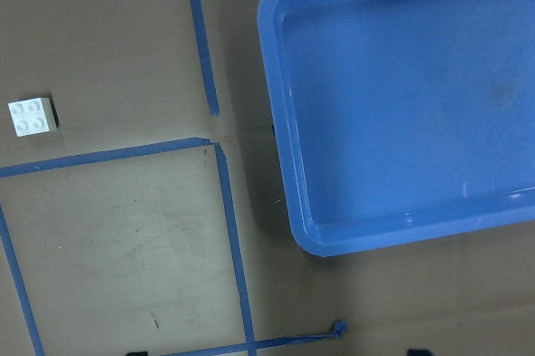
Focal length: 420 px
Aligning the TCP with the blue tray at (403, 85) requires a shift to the right.
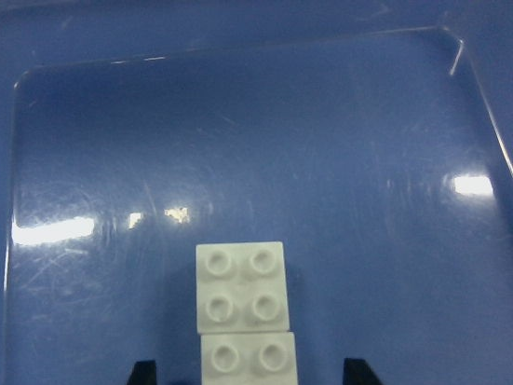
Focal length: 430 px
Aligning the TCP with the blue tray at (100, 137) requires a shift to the left.
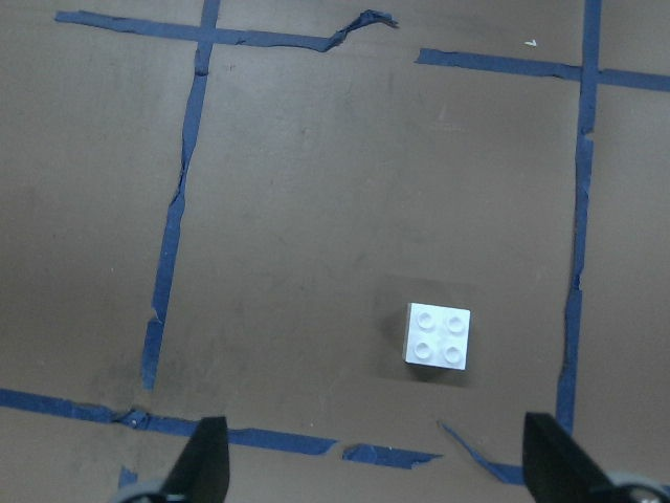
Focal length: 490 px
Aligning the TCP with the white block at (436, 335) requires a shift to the right.
